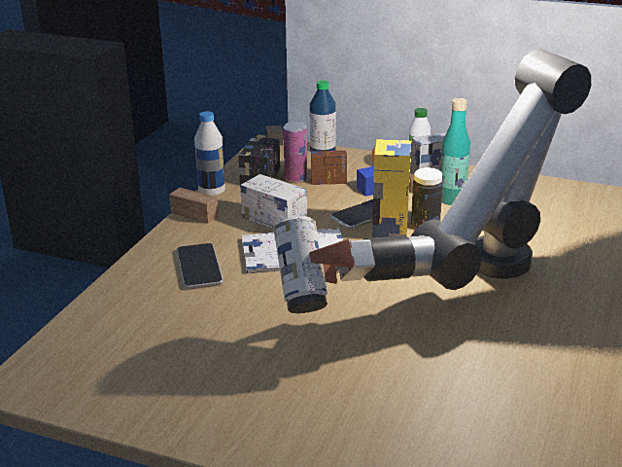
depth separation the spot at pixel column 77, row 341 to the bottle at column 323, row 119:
2.1 ft
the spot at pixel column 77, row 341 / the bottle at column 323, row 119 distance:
2.9 ft
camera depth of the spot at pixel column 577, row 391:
4.7 ft
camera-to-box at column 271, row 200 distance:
6.1 ft
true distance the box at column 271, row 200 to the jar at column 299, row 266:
1.3 ft
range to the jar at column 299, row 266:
4.9 ft
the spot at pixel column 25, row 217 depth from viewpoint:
10.9 ft
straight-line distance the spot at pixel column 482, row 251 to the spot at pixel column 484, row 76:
2.3 ft
